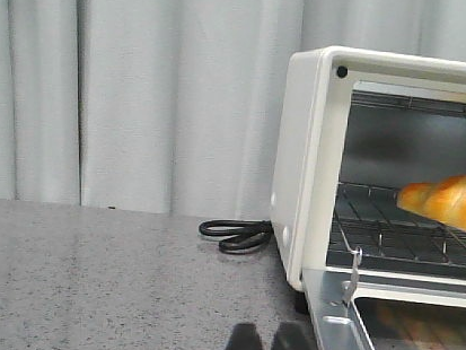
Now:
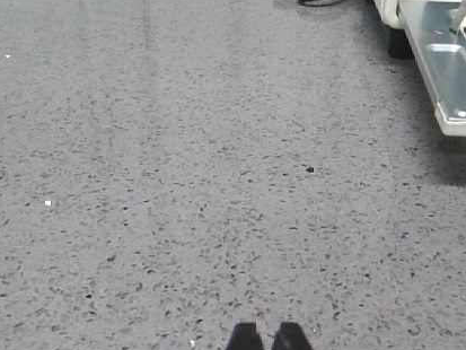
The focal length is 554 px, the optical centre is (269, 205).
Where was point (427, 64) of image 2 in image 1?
[322, 338]
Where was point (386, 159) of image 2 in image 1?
out of view
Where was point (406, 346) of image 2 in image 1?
out of view
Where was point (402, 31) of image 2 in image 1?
[303, 294]
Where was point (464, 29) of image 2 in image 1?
[354, 301]
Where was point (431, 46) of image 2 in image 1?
[326, 318]
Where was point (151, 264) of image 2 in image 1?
out of view
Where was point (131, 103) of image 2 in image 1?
out of view
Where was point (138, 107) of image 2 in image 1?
out of view
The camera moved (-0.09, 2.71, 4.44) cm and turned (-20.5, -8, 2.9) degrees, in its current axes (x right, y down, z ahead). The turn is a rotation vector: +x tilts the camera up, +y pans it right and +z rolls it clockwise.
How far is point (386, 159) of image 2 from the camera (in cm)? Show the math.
Match in image 1: out of view, so can't triangulate
Depth: about 27.4 cm
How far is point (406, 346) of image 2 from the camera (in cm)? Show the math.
Match in image 1: out of view, so can't triangulate
Depth: about 17.7 cm
